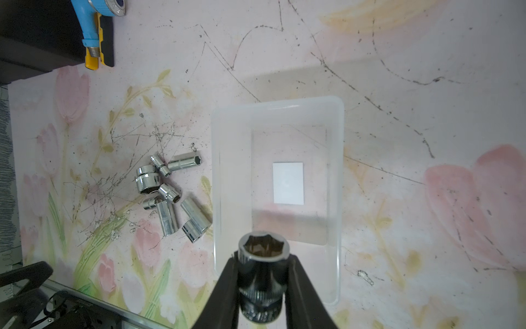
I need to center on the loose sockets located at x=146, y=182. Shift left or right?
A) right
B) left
B
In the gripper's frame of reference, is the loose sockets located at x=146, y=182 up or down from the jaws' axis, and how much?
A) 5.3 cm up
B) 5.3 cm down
B
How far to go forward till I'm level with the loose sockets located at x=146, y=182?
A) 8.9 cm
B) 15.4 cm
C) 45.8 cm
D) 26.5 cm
B
